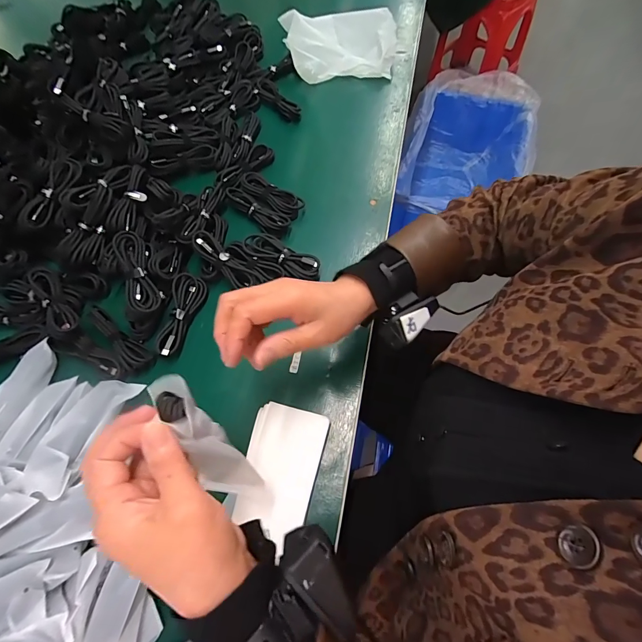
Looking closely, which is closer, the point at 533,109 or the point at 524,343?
the point at 524,343

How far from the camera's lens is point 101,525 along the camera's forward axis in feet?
0.645

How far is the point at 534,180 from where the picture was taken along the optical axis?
33.4cm

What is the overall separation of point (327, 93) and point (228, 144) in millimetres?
229

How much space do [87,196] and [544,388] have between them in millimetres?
572

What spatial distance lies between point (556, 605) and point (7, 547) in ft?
1.329

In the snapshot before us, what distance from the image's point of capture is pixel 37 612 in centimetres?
29.4

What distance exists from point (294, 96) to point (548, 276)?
577mm

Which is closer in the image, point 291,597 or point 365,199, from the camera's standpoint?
point 291,597

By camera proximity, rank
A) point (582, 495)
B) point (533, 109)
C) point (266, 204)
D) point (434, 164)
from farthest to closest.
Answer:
point (434, 164) → point (533, 109) → point (266, 204) → point (582, 495)

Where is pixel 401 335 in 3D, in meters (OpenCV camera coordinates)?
(0.077, 0.013, 0.332)

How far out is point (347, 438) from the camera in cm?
39.1

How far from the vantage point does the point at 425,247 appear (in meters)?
0.340

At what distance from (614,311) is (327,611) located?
0.252 m

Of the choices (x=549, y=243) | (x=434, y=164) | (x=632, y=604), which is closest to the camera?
(x=632, y=604)

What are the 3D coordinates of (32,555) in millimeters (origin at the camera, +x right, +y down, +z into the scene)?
(-250, 203, 315)

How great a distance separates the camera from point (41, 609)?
295mm

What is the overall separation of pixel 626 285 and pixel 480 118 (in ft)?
4.932

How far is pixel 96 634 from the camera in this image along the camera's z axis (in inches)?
11.96

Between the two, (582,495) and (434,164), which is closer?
(582,495)

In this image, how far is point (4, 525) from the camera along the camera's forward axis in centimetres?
30.6

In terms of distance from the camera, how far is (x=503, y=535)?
0.617 ft

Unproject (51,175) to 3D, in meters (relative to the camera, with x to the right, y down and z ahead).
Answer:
(-0.360, -0.195, 0.476)
